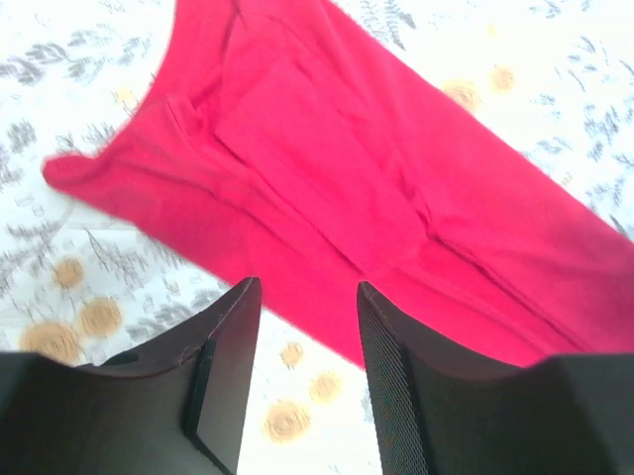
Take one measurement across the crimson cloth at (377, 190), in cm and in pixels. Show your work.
Actual size ≈ 21.2 cm
Opposite edges: (298, 327), (436, 90)
Apparent size = √((436 − 298)² + (327 − 90)²) = 274 px
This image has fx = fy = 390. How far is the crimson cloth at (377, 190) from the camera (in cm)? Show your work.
Depth = focal length × actual size / apparent size = 390 × 21.2 / 274 = 30.2 cm
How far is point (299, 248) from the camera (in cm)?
29.4
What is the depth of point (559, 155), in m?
0.319
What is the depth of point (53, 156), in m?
0.268
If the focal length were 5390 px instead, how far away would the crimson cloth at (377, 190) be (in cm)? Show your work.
Depth = focal length × actual size / apparent size = 5390 × 21.2 / 274 = 417.0 cm
